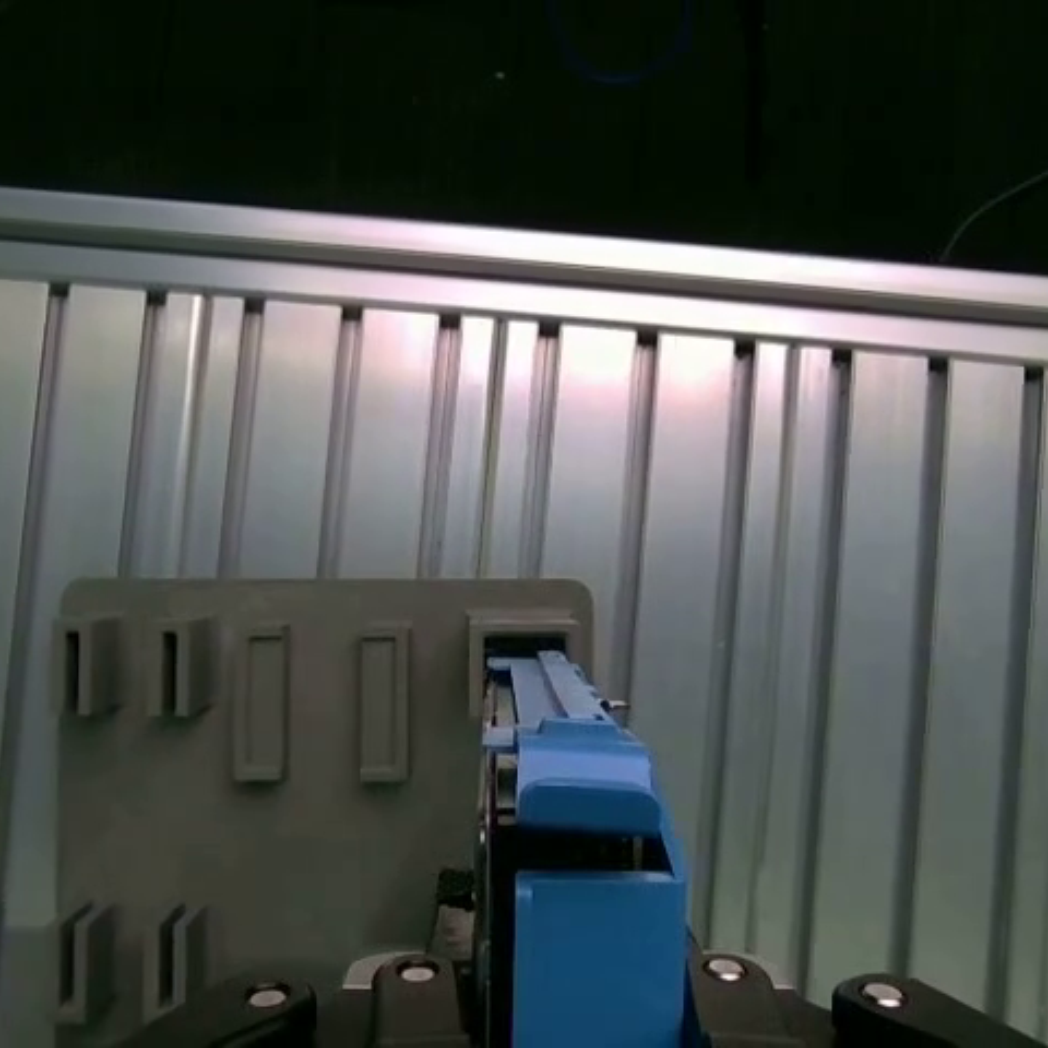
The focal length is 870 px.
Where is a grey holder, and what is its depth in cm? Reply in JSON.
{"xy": [269, 741], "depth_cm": 32.6}
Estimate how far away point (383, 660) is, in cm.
32.7
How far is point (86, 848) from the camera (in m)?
0.33
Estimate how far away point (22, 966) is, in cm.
33.6
